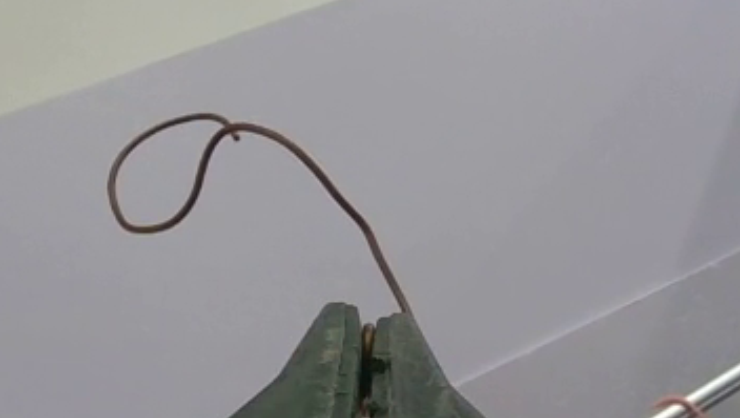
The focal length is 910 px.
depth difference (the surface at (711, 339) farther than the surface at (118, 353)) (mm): 143
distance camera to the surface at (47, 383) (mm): 697
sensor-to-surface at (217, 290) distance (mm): 738
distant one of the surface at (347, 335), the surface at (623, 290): surface at (623, 290)
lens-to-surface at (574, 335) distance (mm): 819
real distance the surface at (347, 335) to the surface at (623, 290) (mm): 746
